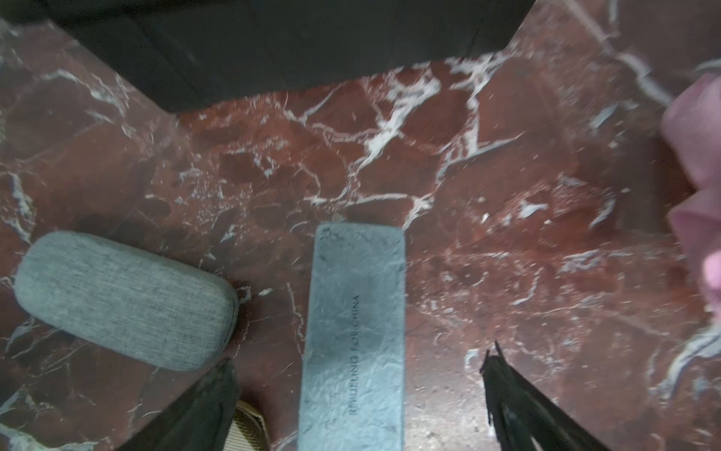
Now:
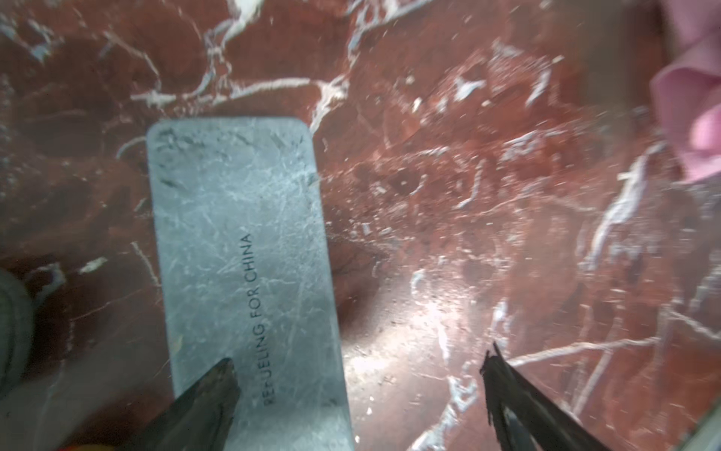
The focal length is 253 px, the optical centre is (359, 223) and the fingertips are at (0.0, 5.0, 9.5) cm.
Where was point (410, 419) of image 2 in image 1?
out of view
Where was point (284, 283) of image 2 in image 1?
[374, 332]
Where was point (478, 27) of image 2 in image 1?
[545, 163]
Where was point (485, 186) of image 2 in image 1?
[542, 291]
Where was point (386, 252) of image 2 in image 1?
[447, 327]
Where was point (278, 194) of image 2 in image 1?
[379, 274]
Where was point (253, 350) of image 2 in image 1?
[348, 372]
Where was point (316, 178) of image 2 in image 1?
[404, 267]
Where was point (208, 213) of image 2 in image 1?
[339, 279]
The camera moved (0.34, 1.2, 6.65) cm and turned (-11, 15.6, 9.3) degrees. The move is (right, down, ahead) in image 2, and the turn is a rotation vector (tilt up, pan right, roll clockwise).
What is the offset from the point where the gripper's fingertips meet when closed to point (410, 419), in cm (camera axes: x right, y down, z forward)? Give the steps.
Same point in image 1: out of view, so can't triangulate
Depth by eye ≈ 15.3 cm
Right of the camera ≈ 3.0 cm
Down from the camera ≈ 11.1 cm
Offset = (right, down, depth) − fingertips = (3.0, 11.1, 15.3) − (0.0, 5.0, 9.5) = (3.0, 6.1, 5.8) cm
Would the fingertips close on that exact spot? no
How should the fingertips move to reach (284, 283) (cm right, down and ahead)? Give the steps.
Same point in image 1: (374, 332)
Lens distortion: small, but non-square pixels can throw off triangulation
Depth by eye ≈ 11.0 cm
Right of the camera ≈ -3.3 cm
Down from the camera ≈ 2.4 cm
Offset = (right, down, depth) − fingertips = (-3.3, 2.4, 11.0) − (0.0, 5.0, 9.5) = (-3.3, -2.6, 1.5) cm
Would the fingertips close on that exact spot? no
